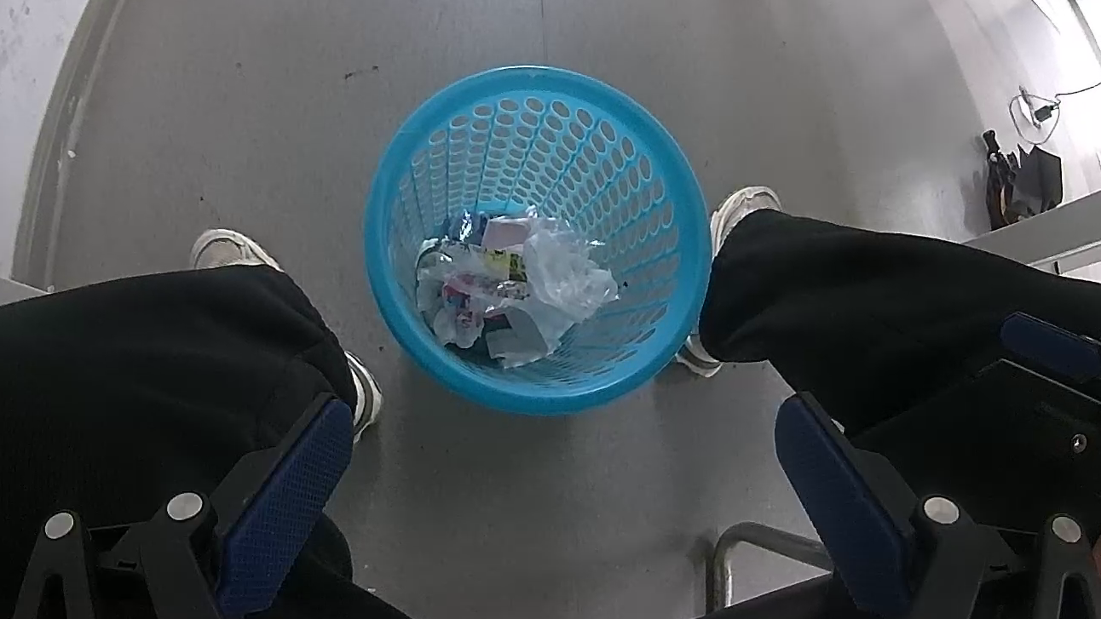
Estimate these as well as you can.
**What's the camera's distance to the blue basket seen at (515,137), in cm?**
48.0 centimeters.

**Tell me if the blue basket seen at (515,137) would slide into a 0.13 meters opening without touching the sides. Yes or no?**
No.

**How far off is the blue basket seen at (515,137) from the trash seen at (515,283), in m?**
0.137 meters.

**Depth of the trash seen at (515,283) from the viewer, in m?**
0.495 meters.

